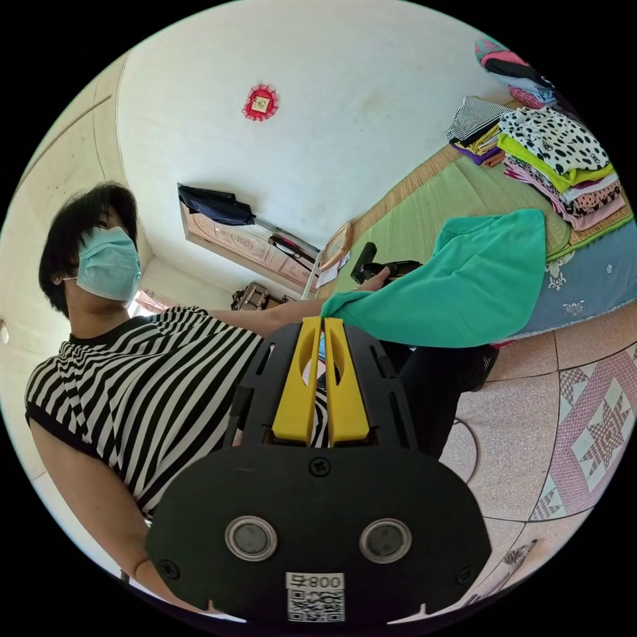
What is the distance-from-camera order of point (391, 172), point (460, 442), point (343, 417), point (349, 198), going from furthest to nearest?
1. point (349, 198)
2. point (391, 172)
3. point (460, 442)
4. point (343, 417)

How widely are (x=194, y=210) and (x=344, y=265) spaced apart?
1837mm

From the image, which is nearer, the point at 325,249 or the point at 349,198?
the point at 349,198

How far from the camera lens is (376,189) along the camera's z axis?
3.935 ft

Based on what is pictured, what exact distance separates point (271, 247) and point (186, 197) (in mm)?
1225

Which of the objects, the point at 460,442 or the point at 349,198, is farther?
the point at 349,198

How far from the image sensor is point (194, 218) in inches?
77.19

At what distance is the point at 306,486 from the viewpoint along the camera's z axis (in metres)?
0.040

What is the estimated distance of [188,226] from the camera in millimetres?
2161

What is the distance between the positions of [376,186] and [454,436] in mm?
1767

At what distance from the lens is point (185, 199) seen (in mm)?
1463

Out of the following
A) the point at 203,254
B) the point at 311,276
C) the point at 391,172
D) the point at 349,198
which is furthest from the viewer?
the point at 203,254

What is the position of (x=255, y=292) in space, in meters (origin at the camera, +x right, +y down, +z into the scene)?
(-1.143, -0.545, 3.055)

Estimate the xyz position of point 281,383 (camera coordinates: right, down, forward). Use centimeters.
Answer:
(-1.7, 2.4, 7.5)

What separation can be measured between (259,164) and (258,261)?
160.4 centimetres

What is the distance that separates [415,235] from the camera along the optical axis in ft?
2.523

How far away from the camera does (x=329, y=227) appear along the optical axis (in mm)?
1701

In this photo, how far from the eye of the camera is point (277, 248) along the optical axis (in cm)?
222.2

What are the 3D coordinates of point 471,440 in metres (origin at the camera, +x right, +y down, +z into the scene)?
(0.795, 0.613, 0.683)

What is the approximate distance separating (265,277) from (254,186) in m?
1.559

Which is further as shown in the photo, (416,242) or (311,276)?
(311,276)

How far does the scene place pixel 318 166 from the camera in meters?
1.149

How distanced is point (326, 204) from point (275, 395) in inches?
69.51
